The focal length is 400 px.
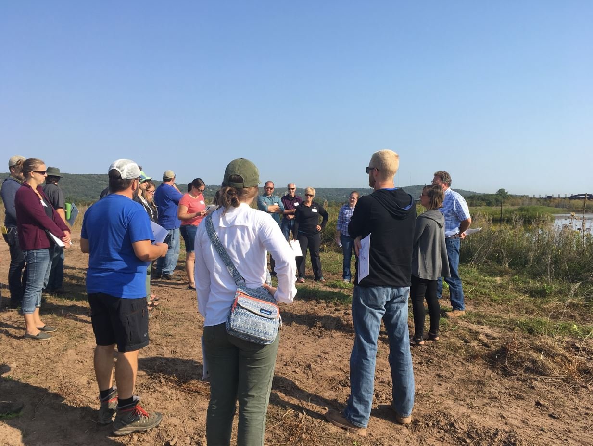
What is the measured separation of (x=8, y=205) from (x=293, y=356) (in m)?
4.09

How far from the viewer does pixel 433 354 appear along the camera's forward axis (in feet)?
14.8

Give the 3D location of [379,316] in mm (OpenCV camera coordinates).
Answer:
(623, 697, 3018)

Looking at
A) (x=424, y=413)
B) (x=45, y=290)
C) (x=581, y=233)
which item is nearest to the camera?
(x=424, y=413)

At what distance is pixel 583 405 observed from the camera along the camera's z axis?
3523 millimetres

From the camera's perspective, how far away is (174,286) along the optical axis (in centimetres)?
726

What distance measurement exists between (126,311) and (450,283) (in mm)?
4385

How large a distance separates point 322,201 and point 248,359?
13747mm

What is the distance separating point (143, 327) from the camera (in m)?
2.93

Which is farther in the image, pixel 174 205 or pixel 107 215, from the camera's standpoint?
pixel 174 205

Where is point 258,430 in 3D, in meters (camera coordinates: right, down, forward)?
(-0.21, 1.14, 2.22)

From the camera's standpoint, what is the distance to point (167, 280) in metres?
7.70

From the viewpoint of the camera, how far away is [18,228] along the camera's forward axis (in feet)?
14.6

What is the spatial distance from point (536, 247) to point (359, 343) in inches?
303

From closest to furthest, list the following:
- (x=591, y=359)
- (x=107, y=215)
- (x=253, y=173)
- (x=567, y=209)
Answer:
(x=253, y=173) → (x=107, y=215) → (x=591, y=359) → (x=567, y=209)

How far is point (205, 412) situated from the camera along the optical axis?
3.32 metres

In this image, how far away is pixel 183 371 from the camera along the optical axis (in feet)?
13.1

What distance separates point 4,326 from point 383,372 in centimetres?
452

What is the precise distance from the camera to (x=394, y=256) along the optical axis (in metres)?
3.01

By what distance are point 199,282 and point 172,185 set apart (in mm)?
5331

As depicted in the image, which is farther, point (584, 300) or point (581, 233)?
point (581, 233)

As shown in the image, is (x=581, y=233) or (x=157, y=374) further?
(x=581, y=233)

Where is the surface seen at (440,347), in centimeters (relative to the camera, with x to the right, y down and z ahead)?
(167, 144, 467)
